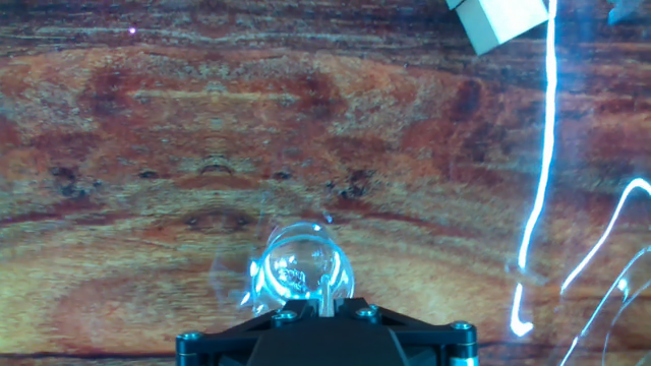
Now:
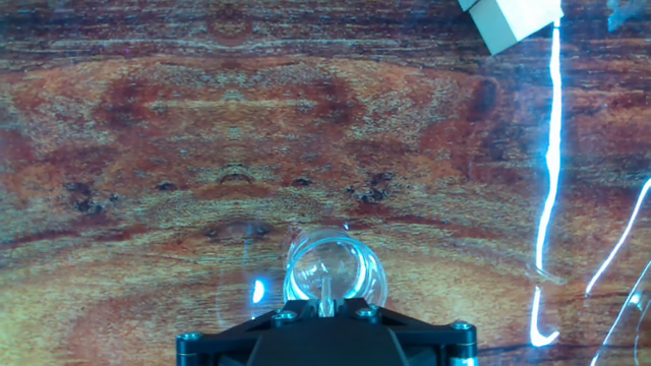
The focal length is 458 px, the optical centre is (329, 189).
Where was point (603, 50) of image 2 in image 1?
[592, 54]
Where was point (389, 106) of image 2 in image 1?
[371, 103]
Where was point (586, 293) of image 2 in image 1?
[561, 295]
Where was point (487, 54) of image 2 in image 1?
[473, 54]
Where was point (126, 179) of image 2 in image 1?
[109, 166]
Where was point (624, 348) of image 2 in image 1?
[594, 350]
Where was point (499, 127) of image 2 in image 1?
[483, 128]
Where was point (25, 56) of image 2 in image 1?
[11, 41]
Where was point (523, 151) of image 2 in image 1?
[505, 154]
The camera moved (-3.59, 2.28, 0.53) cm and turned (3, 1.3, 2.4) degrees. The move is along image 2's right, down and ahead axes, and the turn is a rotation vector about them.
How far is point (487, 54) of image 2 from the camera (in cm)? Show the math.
In image 1: (473, 54)
Lens distortion: small
Corrected for the turn = (473, 54) rotated by (-3, -1.3, -2.4) degrees = (455, 75)
Shift in x = 455 - 487 = -32 px
Pixels from centre = 455 - 329 = 126 px
Depth = (focal length * move right - pixels from centre * move ahead) / shift = (458 * (-3.59) - 126 * 0.53) / (-32) = (-1644.22 - 66.78) / (-32) = -1711 / (-32) = 53.5 cm
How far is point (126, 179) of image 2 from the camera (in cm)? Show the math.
In image 1: (109, 166)
Lens distortion: small
Corrected for the turn = (109, 166) rotated by (-3, -1.3, -2.4) degrees = (96, 199)
Shift in x = 96 - 126 = -30 px
Pixels from centre = 96 - 329 = -233 px
Depth = (focal length * move right - pixels from centre * move ahead) / shift = (458 * (-3.59) - (-233) * 0.53) / (-30) = (-1644.22 - (-123.49)) / (-30) = -1520.73 / (-30) = 50.7 cm
